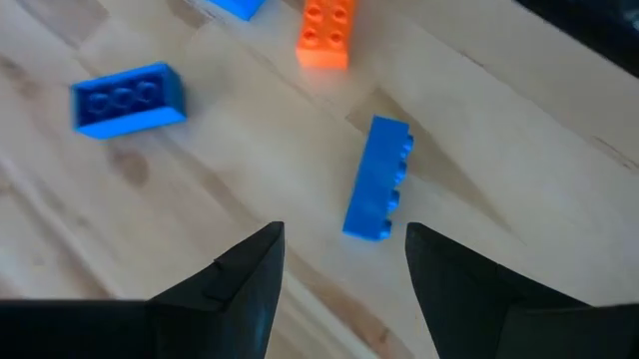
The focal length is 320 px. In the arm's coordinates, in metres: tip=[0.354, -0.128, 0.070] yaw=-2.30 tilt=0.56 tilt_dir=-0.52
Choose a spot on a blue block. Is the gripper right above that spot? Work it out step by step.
Blue block: pixel (125, 103)
Going straight down, the gripper lands at: (357, 243)
Error right in the picture ≈ -0.149 m
Error up in the picture ≈ 0.090 m
Picture right, in the arm's axes = (cos(yaw), sin(yaw)) = (cos(-2.30), sin(-2.30)) = (-0.666, -0.746)
Picture up, in the arm's axes = (-sin(yaw), cos(yaw)) = (0.746, -0.666)
Move = error right × picture right + error up × picture up = -0.149 × (-0.666, -0.746) + 0.090 × (0.746, -0.666) = (0.166, 0.051) m
Goal = tip + move = (0.354, -0.128) + (0.166, 0.051) = (0.520, -0.077) m
Distance to move = √(0.166² + 0.051²) = 0.174 m
Lined up (within 0.02 m)? 0.174 ≥ 0.02, so no
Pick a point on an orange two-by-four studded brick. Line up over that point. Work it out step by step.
Orange two-by-four studded brick: pixel (326, 26)
Going straight down, the gripper lands at: (357, 243)
Error right in the picture ≈ -0.015 m
Error up in the picture ≈ 0.133 m
Picture right, in the arm's axes = (cos(yaw), sin(yaw)) = (cos(-2.30), sin(-2.30)) = (-0.666, -0.746)
Picture up, in the arm's axes = (-sin(yaw), cos(yaw)) = (0.746, -0.666)
Move = error right × picture right + error up × picture up = -0.015 × (-0.666, -0.746) + 0.133 × (0.746, -0.666) = (0.109, -0.077) m
Goal = tip + move = (0.354, -0.128) + (0.109, -0.077) = (0.463, -0.205) m
Distance to move = √(0.109² + (-0.077)²) = 0.133 m
Lined up before moving (within 0.02 m)? 0.133 ≥ 0.02, so no
